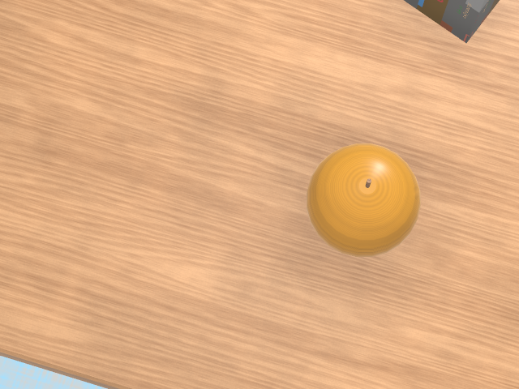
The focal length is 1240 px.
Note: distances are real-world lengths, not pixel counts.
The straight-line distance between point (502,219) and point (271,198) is 14.1cm.
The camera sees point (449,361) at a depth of 73.0cm.
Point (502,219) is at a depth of 75.4cm.
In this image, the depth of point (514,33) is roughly 78.7cm.
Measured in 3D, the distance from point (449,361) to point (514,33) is 21.4cm.
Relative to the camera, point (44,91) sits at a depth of 77.6cm.
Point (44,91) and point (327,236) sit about 20.5cm from each other.
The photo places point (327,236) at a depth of 71.1cm.
